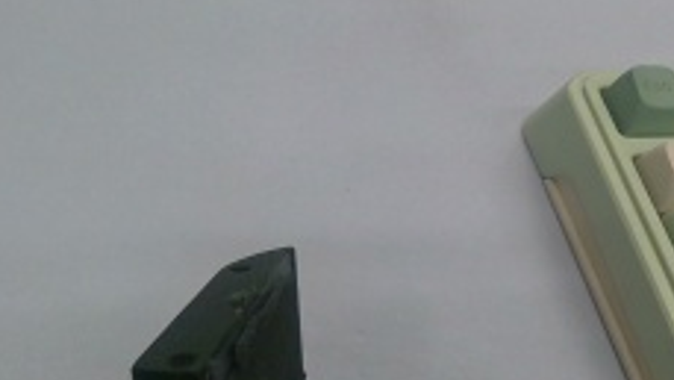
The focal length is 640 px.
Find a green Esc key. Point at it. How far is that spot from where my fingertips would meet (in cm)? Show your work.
Where the fingertips would meet: at (489, 294), depth ≈ 11.2 cm
Green Esc key: at (643, 98), depth ≈ 17.1 cm
Ahead = object depth - fingertip depth = 17.1 - 11.2 = 5.9 cm
Right of the fingertips ≈ 4.7 cm
Down from the fingertips ≈ -5.2 cm
Total distance = sqrt(ahead^2 + right^2 + down^2) = sqrt(5.9^2 + 4.7^2 + (-5.2)^2) = 9.2 cm
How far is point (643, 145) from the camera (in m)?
0.175
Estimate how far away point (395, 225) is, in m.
0.183
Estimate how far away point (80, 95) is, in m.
0.197
